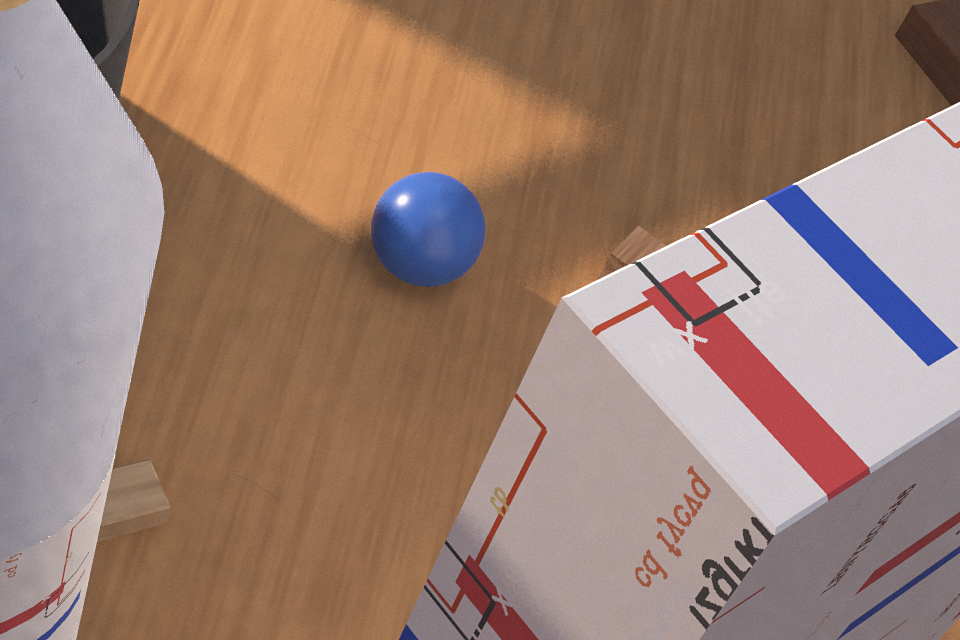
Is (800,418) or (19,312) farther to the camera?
(19,312)

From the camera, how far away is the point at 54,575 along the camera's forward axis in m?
0.447

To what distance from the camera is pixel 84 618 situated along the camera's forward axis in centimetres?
59.0

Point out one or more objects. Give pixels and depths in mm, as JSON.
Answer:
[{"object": "ball", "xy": [428, 229], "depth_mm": 681}]

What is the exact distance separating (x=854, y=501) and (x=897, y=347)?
29 millimetres

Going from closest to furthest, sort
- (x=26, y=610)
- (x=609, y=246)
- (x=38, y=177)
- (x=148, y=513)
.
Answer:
1. (x=38, y=177)
2. (x=26, y=610)
3. (x=148, y=513)
4. (x=609, y=246)

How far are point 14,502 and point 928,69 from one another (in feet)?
1.912

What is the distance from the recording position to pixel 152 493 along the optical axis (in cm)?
61.2

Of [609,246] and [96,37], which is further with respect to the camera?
[609,246]

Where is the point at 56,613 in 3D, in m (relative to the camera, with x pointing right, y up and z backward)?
(-0.105, -0.073, -0.467)

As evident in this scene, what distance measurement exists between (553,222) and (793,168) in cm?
12.4

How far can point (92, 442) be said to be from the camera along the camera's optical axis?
41.3 centimetres

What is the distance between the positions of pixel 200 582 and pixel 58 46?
11.56 inches

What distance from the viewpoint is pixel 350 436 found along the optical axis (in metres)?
0.661

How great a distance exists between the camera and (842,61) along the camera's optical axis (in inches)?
34.13

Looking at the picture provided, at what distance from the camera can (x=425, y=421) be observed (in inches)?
26.54

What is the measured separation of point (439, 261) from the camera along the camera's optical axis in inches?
27.01

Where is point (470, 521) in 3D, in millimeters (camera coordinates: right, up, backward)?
(-2, -39, -365)
